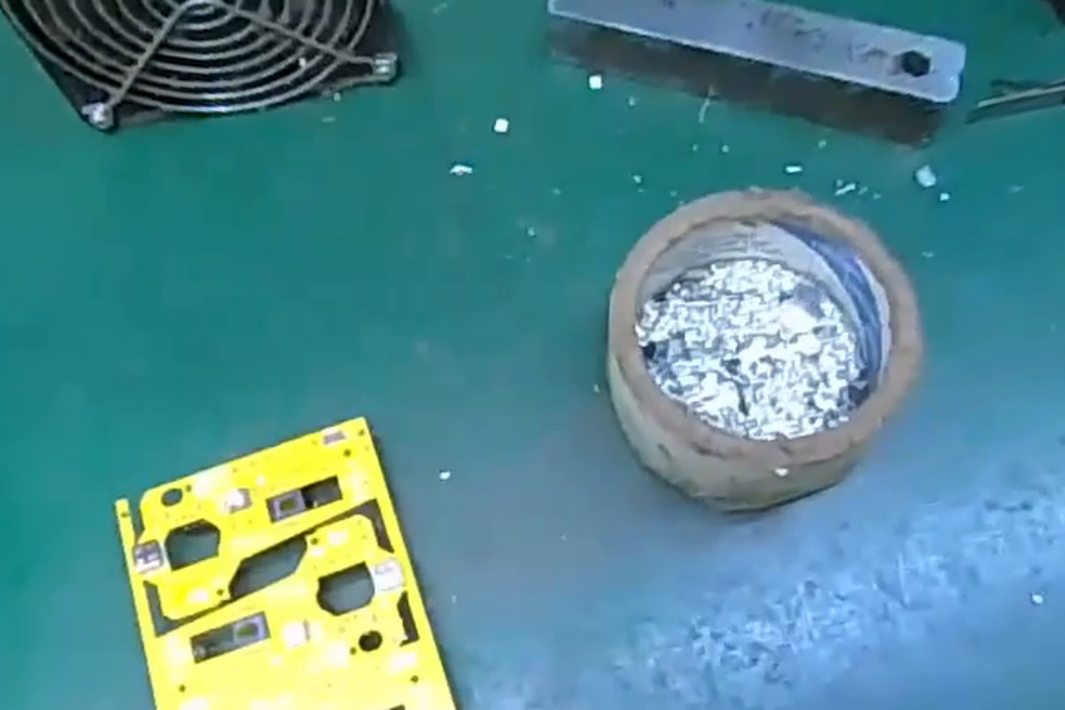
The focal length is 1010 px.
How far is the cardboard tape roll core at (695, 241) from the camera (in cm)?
30.3
